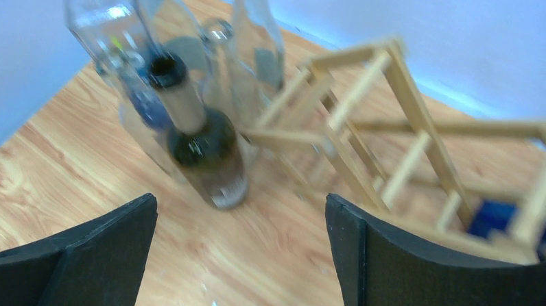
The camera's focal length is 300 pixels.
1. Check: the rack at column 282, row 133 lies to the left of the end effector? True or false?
False
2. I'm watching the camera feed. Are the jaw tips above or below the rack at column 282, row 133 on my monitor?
Below
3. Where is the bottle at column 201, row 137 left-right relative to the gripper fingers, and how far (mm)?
Left: 41 millimeters
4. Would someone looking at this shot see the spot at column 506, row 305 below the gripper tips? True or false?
True
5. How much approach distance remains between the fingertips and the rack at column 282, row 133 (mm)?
110 millimeters
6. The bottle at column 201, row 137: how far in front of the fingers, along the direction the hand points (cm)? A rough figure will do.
11 centimeters
